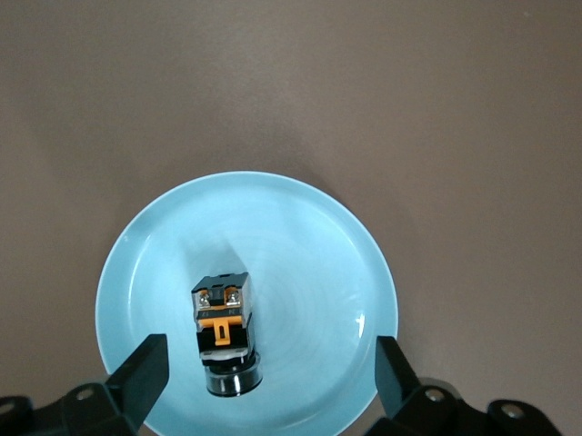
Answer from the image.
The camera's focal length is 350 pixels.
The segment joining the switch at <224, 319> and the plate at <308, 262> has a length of 6.3 cm.
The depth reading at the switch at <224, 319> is 19.9 cm.
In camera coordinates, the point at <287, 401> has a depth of 23.4 cm.
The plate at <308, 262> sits 22.7 cm from the camera.
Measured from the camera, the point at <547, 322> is 23.8 cm away.
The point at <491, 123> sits 22.4 cm from the camera.
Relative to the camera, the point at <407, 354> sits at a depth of 23.9 cm.
